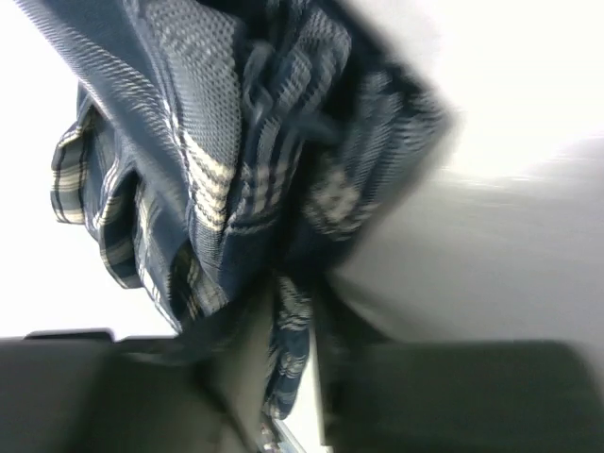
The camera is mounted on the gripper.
Input: How far is the spot at pixel [478, 182] from where the picture was taken?
Output: 71 millimeters
Input: Taking depth into account, what's the distance between the spot at pixel [445, 64] and the spot at pixel [112, 54]?
Output: 89 millimeters
Input: how far between the spot at pixel [478, 182] and the spot at pixel [188, 433]
Output: 64 millimeters
Input: What depth does the camera see the spot at pixel [188, 433] at?
Output: 50 millimeters
